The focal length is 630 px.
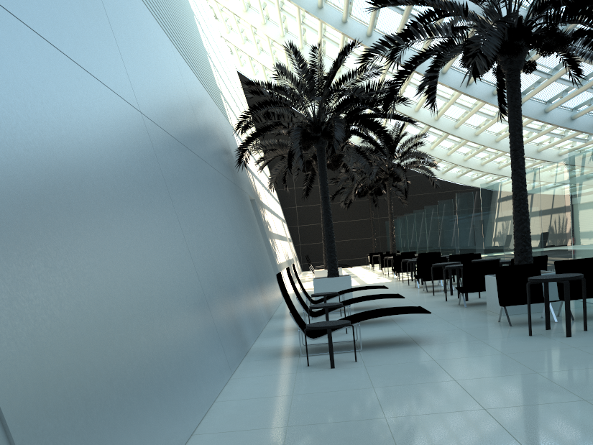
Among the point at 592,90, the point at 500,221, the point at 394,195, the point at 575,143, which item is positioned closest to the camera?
the point at 500,221

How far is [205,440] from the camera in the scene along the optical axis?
15.9 feet

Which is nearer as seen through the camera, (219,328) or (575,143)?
(219,328)

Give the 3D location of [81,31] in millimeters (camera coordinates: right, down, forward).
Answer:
(-2007, -1744, 6294)

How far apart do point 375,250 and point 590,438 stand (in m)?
34.3

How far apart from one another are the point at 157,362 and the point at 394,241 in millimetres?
25812

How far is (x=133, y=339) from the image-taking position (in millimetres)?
4503

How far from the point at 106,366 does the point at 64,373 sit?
595 millimetres

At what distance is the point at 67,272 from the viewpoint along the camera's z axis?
12.5ft

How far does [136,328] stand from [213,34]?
2611 cm

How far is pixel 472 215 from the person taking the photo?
19048mm

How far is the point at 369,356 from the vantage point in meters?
7.87

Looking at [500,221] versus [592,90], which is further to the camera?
[592,90]

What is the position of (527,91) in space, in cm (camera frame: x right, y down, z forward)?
(793, -439, 2249)

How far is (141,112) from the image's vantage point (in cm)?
771

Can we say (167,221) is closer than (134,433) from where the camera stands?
No

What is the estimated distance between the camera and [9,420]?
8.52 ft

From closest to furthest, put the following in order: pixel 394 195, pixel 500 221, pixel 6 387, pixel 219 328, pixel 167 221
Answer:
pixel 6 387 < pixel 167 221 < pixel 219 328 < pixel 500 221 < pixel 394 195

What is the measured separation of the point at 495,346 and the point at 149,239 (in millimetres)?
4478

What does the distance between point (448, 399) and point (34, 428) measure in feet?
12.2

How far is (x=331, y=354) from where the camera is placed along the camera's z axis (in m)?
7.35

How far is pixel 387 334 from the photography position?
380 inches

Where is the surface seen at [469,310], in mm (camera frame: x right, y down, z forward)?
(3249, 1649, 11663)
